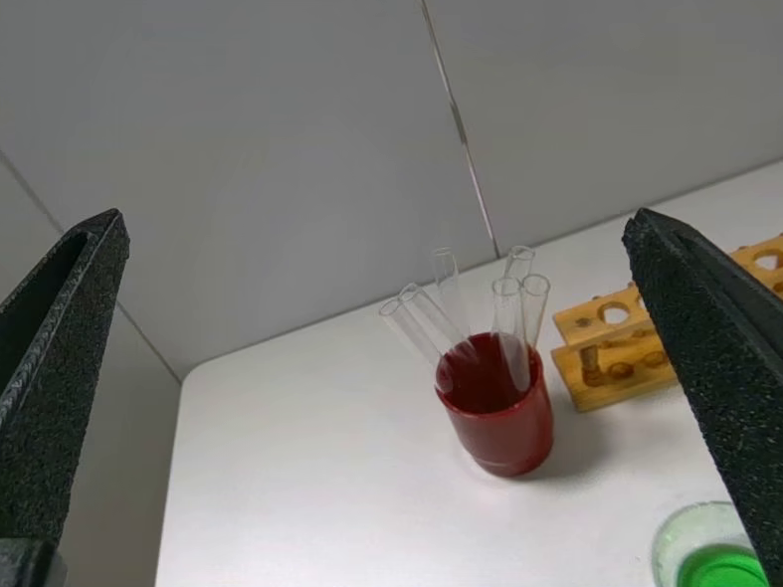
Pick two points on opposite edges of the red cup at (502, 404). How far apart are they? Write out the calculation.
Real span ≈ 11.1 cm
Edges: (470, 338), (534, 468)
Span in pixels = sqrt((534 - 470)^2 + (468 - 338)^2) = 145 px
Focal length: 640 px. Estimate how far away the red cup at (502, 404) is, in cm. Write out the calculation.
Depth = focal length * real span / span in pixels = 640 * 11.1 / 145 = 49.0 cm
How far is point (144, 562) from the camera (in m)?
1.021
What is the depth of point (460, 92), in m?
0.588
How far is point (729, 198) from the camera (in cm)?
63.7
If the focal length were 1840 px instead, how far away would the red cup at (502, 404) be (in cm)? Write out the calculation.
Depth = focal length * real span / span in pixels = 1840 * 11.1 / 145 = 140.9 cm
